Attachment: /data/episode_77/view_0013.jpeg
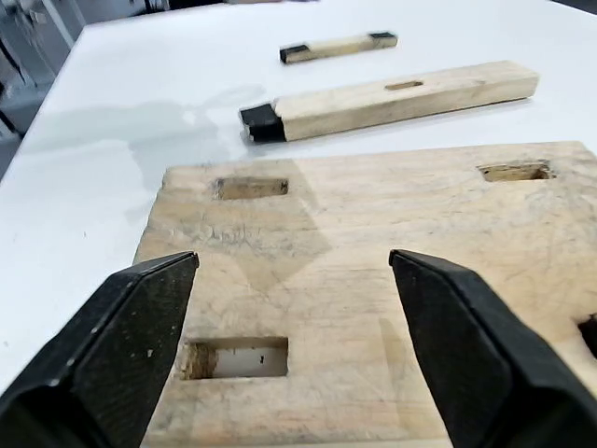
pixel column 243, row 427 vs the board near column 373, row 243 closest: pixel column 243, row 427
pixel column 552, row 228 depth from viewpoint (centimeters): 12
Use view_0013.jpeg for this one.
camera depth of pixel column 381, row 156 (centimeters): 16
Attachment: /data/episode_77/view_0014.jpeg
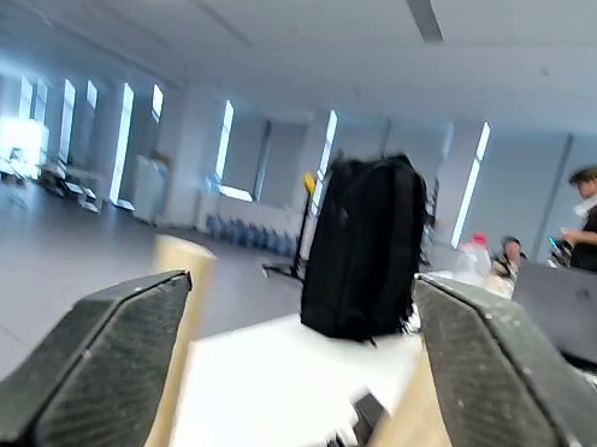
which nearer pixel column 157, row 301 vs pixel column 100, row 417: pixel column 100, row 417
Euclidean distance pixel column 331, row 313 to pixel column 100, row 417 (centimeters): 77
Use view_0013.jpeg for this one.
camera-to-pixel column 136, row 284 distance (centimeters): 7
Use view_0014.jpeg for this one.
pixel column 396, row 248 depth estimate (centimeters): 82
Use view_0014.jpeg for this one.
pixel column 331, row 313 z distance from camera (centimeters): 80
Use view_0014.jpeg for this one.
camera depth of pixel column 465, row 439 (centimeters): 7
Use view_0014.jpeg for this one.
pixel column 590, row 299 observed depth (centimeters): 98
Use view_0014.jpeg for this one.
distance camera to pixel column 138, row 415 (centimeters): 7
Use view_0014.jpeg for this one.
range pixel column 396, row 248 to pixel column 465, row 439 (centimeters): 77
